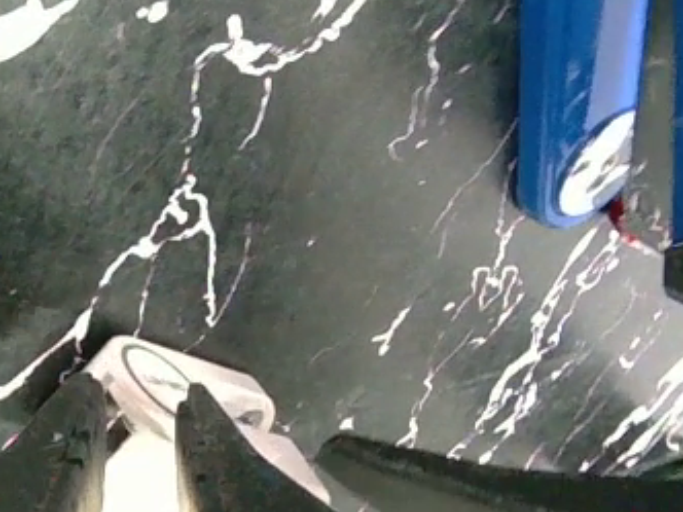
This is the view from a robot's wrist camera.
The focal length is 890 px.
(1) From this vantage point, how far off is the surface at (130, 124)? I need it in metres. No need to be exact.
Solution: 0.14
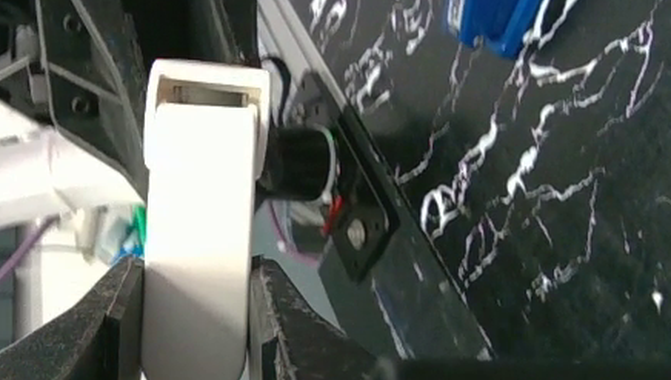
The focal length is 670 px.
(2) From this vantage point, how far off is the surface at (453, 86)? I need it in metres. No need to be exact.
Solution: 0.43
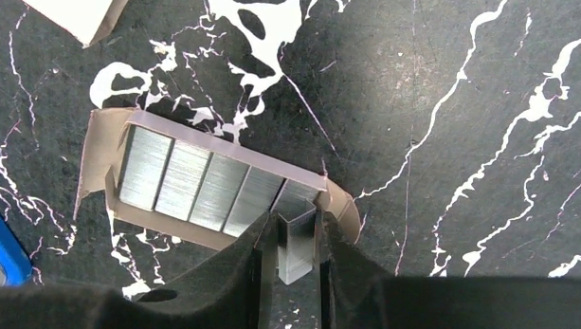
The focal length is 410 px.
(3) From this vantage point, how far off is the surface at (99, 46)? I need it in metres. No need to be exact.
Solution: 0.13
